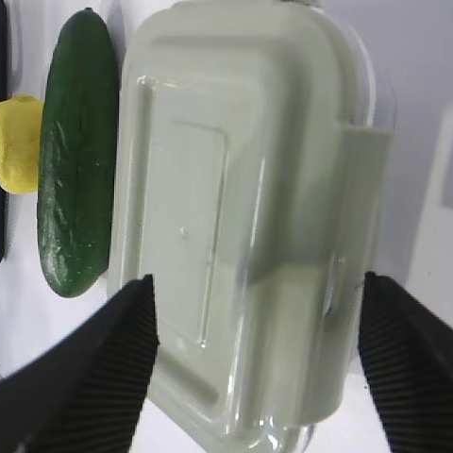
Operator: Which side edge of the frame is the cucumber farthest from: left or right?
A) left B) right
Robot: B) right
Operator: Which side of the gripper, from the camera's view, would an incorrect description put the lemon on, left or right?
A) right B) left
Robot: A) right
